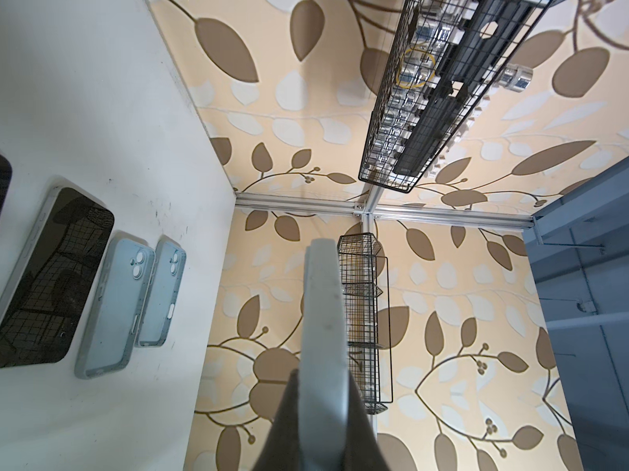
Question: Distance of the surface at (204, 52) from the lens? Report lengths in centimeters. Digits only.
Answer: 44.3

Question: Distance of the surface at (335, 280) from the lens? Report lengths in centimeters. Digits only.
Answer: 8.3

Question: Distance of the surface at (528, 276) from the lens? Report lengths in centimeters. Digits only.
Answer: 79.5

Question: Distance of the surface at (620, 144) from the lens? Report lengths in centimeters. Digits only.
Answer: 54.5

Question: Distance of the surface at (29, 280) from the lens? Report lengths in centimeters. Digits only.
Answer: 22.5

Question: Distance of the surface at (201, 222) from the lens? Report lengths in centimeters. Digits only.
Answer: 56.4

